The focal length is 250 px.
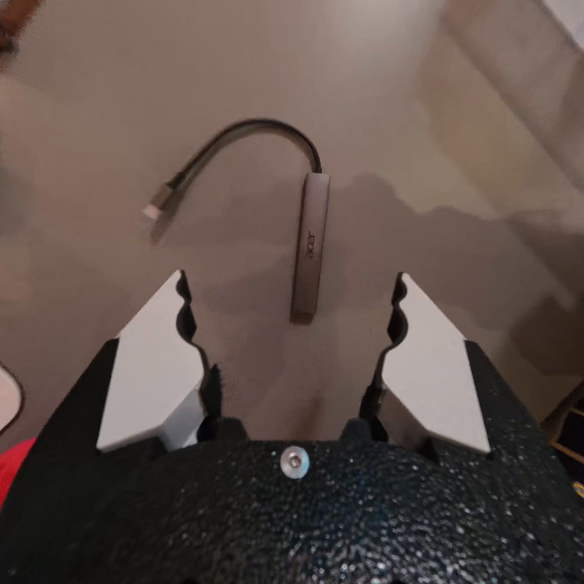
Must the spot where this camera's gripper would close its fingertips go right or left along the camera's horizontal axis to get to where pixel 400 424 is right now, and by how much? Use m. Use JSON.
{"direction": "right", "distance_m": 0.029}

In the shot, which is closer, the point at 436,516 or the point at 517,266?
the point at 436,516

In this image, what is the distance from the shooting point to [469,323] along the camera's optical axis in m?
0.231

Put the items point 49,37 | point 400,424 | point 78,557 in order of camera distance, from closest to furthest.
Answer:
point 78,557, point 400,424, point 49,37

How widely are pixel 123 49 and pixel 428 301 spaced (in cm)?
30.4

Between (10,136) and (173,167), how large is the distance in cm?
14.1

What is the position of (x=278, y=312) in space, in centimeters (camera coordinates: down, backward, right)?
(1.9, -23.0, -1.2)

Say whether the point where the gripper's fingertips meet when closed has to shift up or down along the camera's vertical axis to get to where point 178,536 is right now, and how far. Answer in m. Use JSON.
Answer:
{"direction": "down", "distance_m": 0.056}

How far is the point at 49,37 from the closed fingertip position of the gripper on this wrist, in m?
0.285

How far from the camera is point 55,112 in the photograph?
209mm

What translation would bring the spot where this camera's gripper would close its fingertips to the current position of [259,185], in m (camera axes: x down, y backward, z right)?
(-0.079, -0.066, -0.029)

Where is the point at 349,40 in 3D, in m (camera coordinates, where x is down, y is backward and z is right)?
(-0.211, -0.206, 0.049)

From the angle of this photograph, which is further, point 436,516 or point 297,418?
point 297,418

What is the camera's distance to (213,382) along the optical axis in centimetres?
23.5

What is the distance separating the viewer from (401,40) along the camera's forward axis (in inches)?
8.12

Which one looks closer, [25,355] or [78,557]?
[78,557]

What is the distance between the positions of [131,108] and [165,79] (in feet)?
0.122

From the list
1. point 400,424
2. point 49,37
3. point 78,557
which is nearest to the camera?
point 78,557

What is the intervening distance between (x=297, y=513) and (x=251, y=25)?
0.308 m

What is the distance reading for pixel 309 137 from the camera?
214mm

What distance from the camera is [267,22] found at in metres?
0.204

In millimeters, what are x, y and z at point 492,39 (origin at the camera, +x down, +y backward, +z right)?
(-213, -207, 169)

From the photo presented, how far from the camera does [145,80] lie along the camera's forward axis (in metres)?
0.207

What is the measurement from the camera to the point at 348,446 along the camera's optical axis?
52 millimetres

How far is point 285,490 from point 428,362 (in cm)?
5.5

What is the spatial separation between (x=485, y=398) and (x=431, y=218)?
0.197 meters

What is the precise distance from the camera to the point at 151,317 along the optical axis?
93mm
